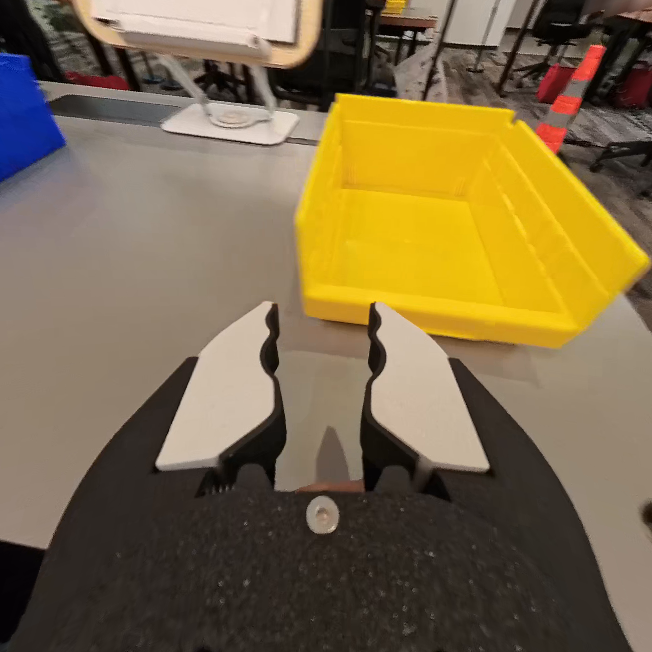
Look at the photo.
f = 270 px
How far is the spot at (255, 70) from where the picture was taken?
Answer: about 42.3 cm
dist the spot at (255, 70) to the spot at (222, 282)?
Answer: about 37.9 cm
Work out how far the spot at (142, 21) is from the spot at (482, 94).
Answer: about 420.7 cm
What's the distance to the spot at (482, 94) from the camera position?
Answer: about 321.0 cm
